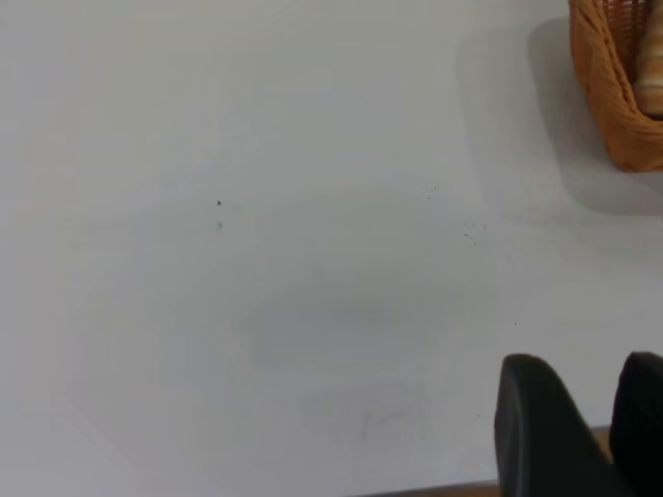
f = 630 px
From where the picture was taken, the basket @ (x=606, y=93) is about 16.9 in away.
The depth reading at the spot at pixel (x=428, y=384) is 16.7 in.
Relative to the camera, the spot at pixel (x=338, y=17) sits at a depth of 22.8 in.
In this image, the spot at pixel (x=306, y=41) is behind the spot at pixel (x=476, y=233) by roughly 3.7 in.
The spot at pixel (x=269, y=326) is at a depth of 17.6 in.
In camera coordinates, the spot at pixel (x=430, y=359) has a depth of 17.0 in.
